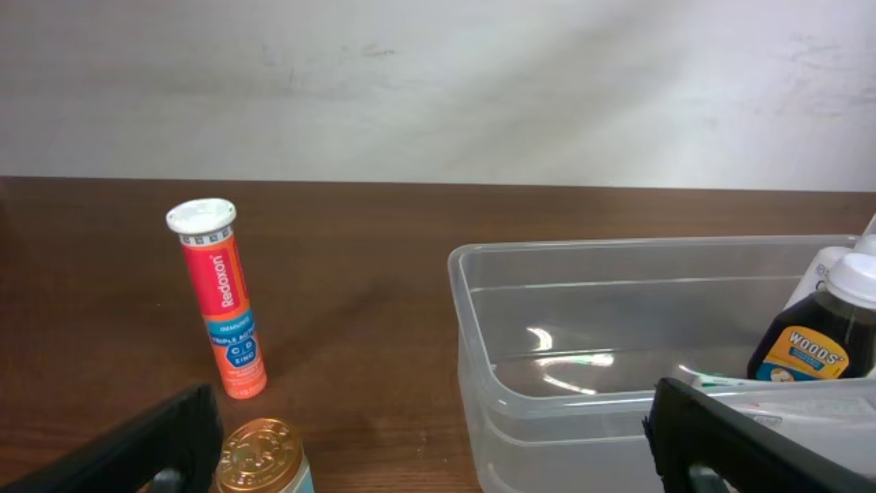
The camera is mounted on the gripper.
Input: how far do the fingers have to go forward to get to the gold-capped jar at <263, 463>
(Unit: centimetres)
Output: approximately 7.1cm
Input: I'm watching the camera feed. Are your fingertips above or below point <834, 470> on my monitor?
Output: above
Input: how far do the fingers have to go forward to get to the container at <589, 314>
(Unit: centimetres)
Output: approximately 21.1cm
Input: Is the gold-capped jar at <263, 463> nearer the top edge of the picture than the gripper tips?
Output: no
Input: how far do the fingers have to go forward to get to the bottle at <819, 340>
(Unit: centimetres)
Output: approximately 15.4cm
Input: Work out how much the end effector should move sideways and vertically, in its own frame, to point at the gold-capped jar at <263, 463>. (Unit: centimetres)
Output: left by 8.2cm and down by 11.0cm
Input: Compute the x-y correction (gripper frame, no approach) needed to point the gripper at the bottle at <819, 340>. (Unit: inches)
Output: right by 9.5in and down by 4.0in
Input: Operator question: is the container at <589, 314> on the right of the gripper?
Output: yes
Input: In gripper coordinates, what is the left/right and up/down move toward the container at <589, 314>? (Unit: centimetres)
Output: right by 11.4cm and down by 12.2cm
